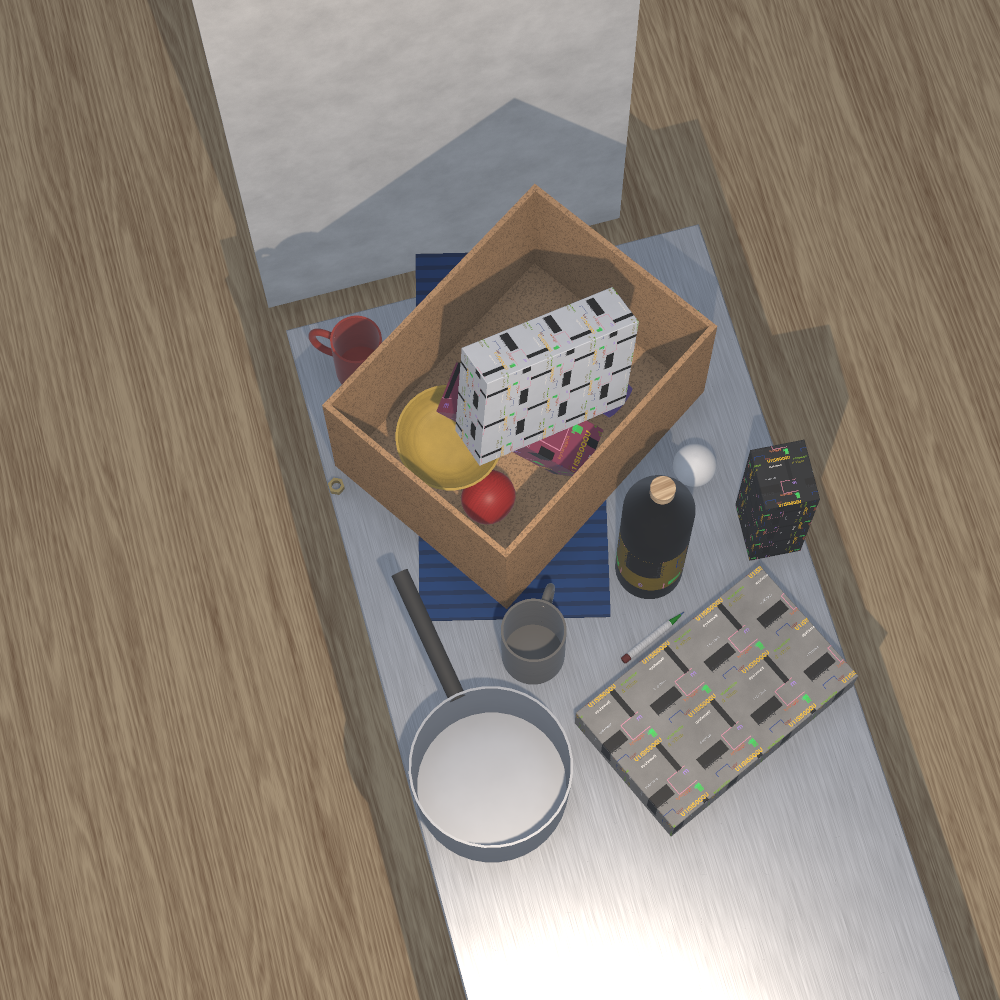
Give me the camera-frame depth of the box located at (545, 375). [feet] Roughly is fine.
9 ft
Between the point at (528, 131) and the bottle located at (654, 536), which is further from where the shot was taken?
The point at (528, 131)
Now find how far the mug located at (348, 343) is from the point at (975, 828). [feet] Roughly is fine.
4 ft
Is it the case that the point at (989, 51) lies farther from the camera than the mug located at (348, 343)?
Yep
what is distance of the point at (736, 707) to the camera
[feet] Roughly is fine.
10 ft
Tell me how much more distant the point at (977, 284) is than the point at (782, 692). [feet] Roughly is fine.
3 ft
